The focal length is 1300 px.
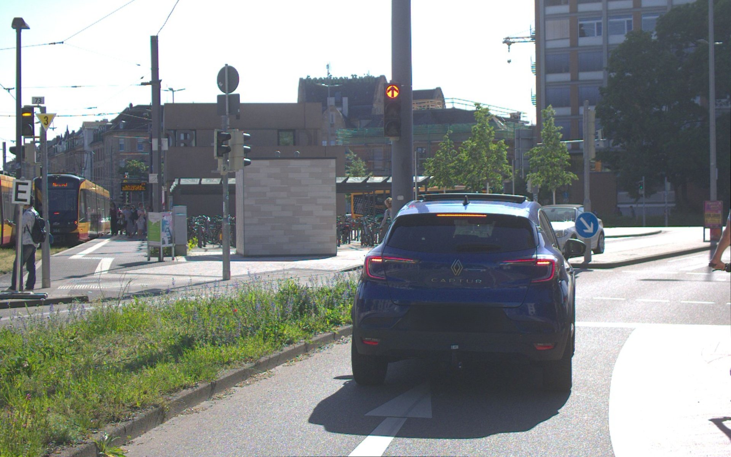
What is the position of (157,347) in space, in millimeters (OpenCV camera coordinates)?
(-1878, 1118, 11938)

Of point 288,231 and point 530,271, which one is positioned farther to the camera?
point 288,231

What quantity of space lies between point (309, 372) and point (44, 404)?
11.5ft

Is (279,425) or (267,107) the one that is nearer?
(279,425)

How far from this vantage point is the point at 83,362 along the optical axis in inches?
427

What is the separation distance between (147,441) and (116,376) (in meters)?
1.68

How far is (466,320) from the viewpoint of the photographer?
33.3 feet

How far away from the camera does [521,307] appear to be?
33.0 feet

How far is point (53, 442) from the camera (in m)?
7.47

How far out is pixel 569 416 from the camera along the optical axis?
9505 mm

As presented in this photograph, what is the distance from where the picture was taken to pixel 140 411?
28.2 feet

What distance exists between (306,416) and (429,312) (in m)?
1.38

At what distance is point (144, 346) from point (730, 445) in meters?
5.88

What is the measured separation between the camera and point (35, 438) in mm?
7225

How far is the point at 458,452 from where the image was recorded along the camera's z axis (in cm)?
809

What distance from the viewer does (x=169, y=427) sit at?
8.82 metres

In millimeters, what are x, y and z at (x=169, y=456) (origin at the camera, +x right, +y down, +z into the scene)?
(-1170, 1403, 7914)

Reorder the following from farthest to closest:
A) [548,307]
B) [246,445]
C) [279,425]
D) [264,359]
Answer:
1. [264,359]
2. [548,307]
3. [279,425]
4. [246,445]

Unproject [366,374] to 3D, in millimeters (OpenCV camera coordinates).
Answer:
(26, 1222, 10639)

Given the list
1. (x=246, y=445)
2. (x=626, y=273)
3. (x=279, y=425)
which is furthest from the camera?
(x=626, y=273)

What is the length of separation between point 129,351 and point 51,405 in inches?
130

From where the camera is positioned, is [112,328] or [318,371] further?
[112,328]

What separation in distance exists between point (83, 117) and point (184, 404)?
1690 centimetres
